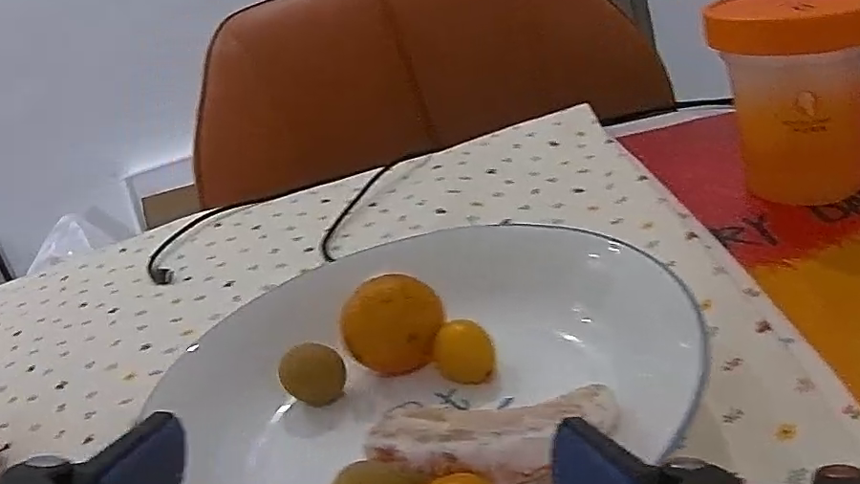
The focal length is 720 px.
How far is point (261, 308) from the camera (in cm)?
32.4
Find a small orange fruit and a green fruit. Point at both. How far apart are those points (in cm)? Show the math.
Small orange fruit: pixel (394, 315), depth ≈ 28.4 cm
Green fruit: pixel (309, 371), depth ≈ 28.4 cm
Gap across the image ≈ 4.1 cm
Depth gap = 28.4 - 28.4 = 0.0 cm
Straight-line distance = √(gap across the image² + depth gap²) = √(4.1² + 0.0²) = 4.1 cm
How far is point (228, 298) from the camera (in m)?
0.431
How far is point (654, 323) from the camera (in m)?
0.241
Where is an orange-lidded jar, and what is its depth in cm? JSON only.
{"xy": [792, 47], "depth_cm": 29.5}
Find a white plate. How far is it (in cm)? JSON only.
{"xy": [574, 310], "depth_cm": 28.1}
